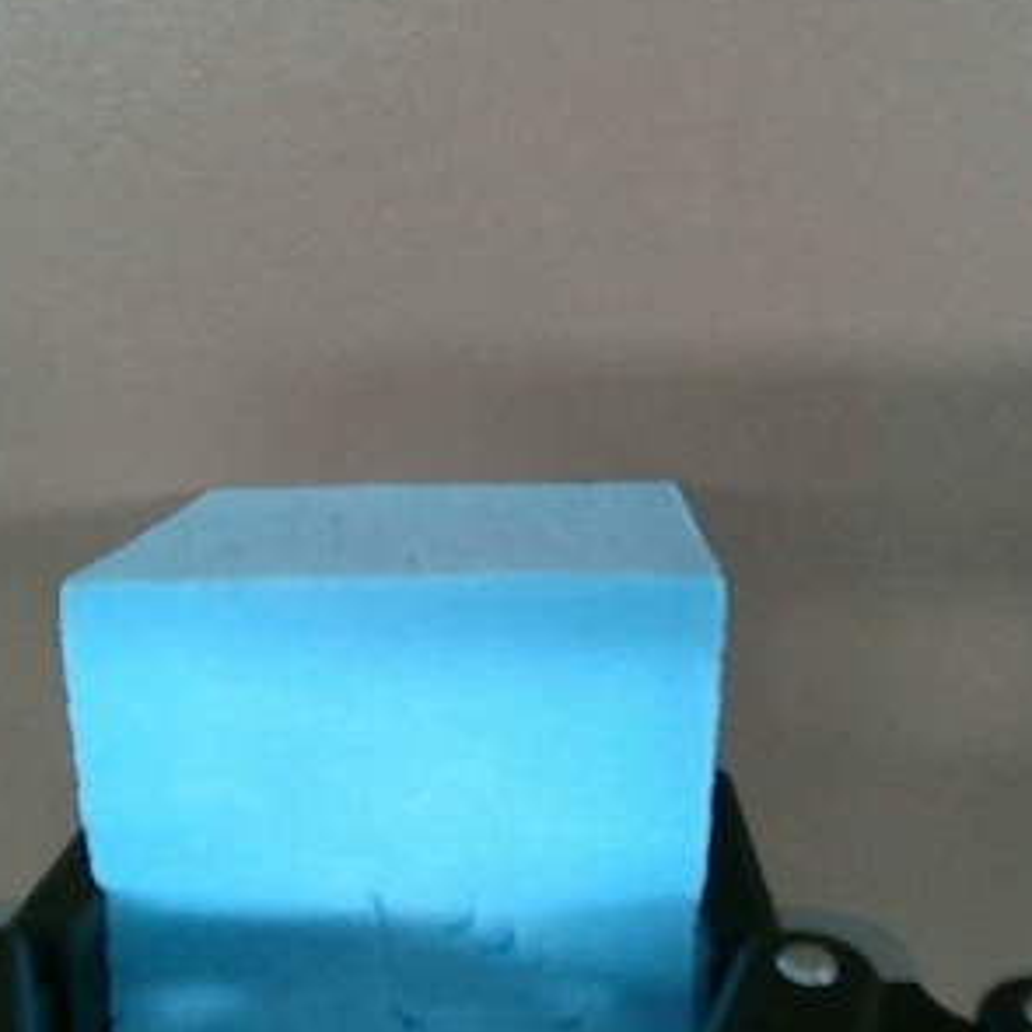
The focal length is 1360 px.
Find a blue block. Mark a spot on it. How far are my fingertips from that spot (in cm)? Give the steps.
Where the fingertips would meet: at (434, 837), depth: about 16.4 cm
Blue block: at (393, 725), depth: about 11.9 cm
Ahead = object depth - fingertip depth = 11.9 - 16.4 = -4.5 cm
Right of the fingertips: about -0.1 cm
Down from the fingertips: about -2.6 cm
Straight-line distance = sqrt(ahead^2 + right^2 + down^2) = sqrt((-4.5)^2 + (-0.1)^2 + (-2.6)^2) = 5.2 cm
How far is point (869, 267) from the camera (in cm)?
17.7
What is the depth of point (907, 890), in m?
0.188
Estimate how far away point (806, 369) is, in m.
0.178
